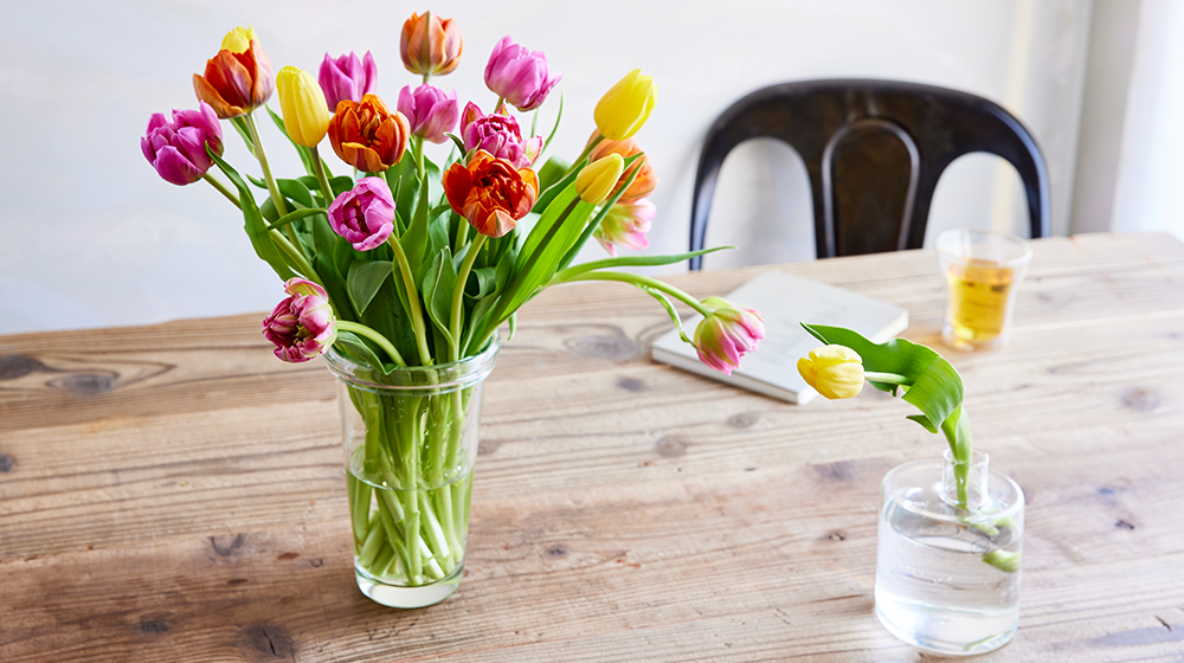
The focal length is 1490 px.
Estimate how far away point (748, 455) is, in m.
1.167
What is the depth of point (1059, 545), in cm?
106.2
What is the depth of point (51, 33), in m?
1.803
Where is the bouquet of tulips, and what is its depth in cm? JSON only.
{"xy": [425, 240], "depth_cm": 87.6}
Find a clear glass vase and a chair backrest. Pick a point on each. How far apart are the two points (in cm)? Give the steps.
Clear glass vase: at (410, 472), depth ≈ 94.5 cm
Chair backrest: at (872, 158), depth ≈ 194.1 cm
Difference in the image plane ≈ 57.6 cm
Depth difference = 194.1 - 94.5 = 99.6 cm
Distance = sqrt(difference in the image plane^2 + depth difference^2) = sqrt(57.6^2 + 99.6^2) = 115.1 cm
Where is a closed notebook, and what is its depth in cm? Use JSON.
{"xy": [786, 330], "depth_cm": 135.2}
